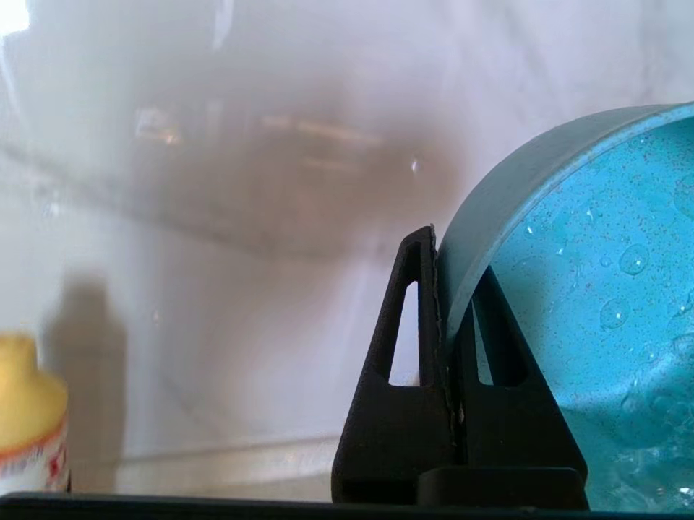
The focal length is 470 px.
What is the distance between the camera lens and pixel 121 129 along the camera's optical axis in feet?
1.173

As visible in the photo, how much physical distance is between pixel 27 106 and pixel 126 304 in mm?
160

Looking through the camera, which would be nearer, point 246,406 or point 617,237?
point 617,237

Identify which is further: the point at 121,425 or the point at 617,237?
the point at 121,425

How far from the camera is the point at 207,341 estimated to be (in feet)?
1.450

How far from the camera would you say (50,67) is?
331 millimetres

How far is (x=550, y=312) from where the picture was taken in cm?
16.2

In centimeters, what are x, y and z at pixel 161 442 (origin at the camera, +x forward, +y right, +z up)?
(46.4, -17.5, -17.5)

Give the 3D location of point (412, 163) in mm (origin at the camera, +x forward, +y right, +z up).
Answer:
(436, 62, 89)

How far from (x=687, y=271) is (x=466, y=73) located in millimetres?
313

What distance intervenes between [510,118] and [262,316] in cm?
30.5

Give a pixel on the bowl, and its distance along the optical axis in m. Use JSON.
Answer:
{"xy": [656, 310], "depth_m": 0.160}

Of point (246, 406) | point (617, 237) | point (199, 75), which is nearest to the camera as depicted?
point (617, 237)

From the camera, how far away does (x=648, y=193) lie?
5.65 inches

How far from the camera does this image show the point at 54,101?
33.9 centimetres

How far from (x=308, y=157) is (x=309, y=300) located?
13.7 centimetres

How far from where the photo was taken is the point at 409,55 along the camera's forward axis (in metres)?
0.395

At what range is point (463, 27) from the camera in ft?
1.308
